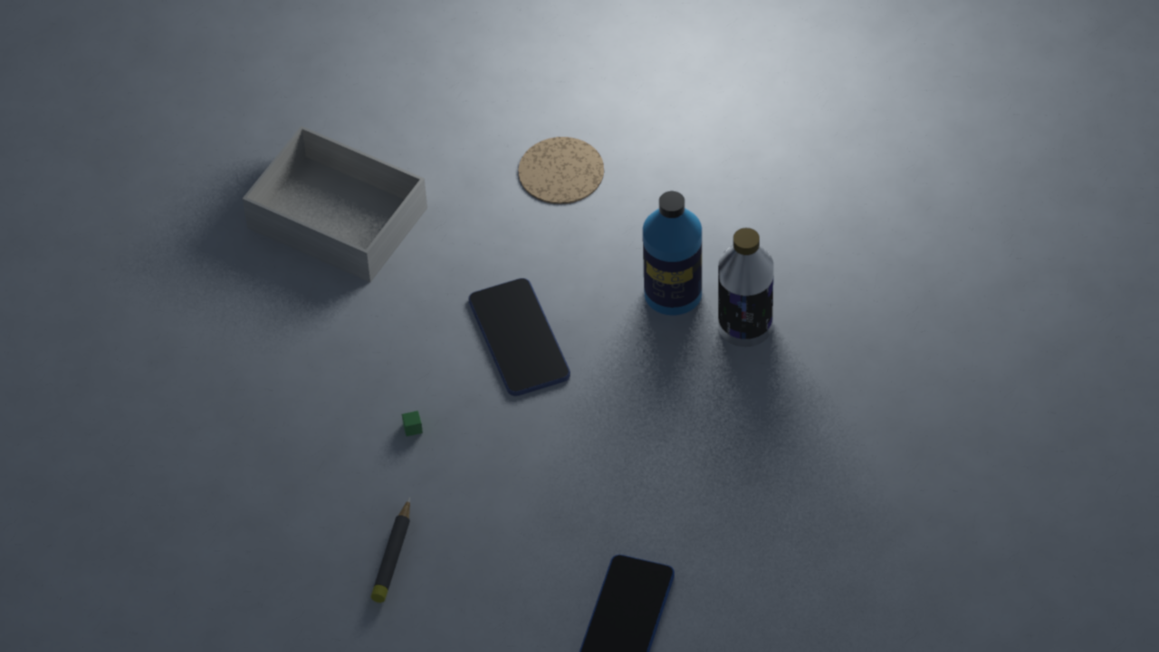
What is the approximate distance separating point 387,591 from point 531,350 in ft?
1.20

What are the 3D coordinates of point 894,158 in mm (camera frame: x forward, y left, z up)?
(4266, -379, 202)

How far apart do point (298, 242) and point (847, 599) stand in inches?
31.64

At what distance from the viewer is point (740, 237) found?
157.10 inches

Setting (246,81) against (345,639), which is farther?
(246,81)

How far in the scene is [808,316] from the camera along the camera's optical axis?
13.528 feet

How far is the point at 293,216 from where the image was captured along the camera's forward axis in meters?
4.24

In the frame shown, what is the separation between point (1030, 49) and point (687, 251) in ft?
1.96

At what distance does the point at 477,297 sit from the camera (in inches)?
163.18

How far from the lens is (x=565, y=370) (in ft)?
13.37

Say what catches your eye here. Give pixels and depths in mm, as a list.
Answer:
- bottle (745, 291): 4016 mm

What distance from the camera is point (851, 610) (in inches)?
152.50

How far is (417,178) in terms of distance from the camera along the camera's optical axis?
419.8cm

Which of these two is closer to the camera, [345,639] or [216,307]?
[345,639]

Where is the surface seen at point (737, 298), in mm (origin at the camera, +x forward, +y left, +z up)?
(4029, -180, 31)

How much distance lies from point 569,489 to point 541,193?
43.2 centimetres

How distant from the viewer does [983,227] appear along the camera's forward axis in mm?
4196
